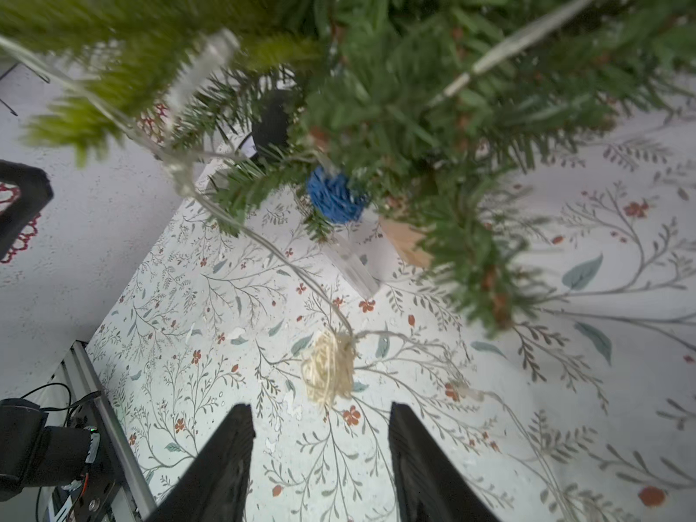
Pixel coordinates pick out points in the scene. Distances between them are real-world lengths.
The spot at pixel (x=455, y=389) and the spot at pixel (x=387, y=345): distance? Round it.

Roughly 6 centimetres

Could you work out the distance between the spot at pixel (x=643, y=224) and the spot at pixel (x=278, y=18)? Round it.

Roughly 27 centimetres

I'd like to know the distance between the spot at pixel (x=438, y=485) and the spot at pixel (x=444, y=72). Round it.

Roughly 10 centimetres

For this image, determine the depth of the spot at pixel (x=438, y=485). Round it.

Roughly 7 centimetres

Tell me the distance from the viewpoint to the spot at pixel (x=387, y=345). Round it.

Roughly 28 centimetres

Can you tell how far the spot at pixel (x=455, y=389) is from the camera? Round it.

Roughly 23 centimetres

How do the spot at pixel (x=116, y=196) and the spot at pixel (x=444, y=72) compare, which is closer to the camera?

The spot at pixel (x=444, y=72)

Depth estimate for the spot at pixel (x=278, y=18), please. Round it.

Roughly 11 centimetres

